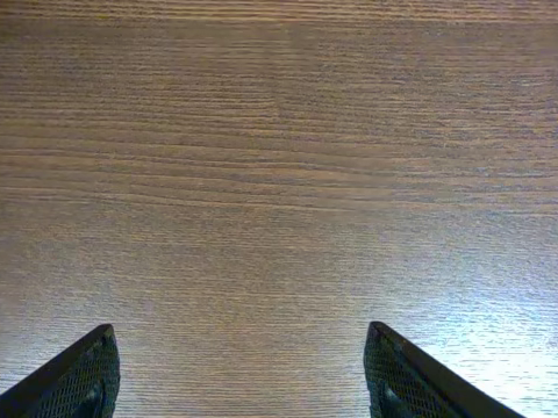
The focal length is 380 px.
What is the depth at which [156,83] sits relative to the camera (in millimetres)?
209

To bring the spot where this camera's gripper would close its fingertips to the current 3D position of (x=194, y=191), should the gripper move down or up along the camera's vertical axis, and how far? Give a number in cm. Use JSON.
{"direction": "up", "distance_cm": 4.4}

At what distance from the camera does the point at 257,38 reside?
0.685ft

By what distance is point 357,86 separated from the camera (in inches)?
8.50

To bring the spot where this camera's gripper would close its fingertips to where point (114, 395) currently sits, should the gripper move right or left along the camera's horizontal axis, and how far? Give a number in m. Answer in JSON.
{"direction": "left", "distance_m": 0.031}

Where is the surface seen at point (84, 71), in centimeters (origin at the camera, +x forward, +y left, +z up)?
(20.5, 11.1, 7.9)

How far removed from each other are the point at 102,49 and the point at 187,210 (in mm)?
103

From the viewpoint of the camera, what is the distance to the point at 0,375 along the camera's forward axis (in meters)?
0.23

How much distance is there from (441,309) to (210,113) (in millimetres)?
180

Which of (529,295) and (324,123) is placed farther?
(529,295)

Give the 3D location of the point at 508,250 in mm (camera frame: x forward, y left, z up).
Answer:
(234, -135, -24)

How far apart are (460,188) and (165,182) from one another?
0.562 feet

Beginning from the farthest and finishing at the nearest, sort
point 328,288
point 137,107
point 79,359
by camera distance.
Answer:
1. point 328,288
2. point 137,107
3. point 79,359

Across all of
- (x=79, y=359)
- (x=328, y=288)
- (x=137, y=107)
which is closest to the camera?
(x=79, y=359)

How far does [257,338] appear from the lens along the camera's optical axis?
0.765 feet

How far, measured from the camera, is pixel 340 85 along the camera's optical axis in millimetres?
215

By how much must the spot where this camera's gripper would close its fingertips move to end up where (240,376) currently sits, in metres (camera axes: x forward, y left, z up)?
(0.141, 0.015, -0.072)

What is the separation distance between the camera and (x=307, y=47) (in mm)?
211

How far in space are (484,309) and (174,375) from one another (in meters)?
0.20

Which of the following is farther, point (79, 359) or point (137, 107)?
point (137, 107)

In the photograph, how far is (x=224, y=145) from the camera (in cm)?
21.6

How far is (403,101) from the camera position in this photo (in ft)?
0.72

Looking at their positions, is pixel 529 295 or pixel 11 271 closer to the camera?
pixel 11 271

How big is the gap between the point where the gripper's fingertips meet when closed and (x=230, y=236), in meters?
0.13

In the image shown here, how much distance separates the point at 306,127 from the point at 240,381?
16.2 cm

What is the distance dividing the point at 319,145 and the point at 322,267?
0.07 m

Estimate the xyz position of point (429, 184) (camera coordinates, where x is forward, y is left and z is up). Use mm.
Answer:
(226, -86, 14)
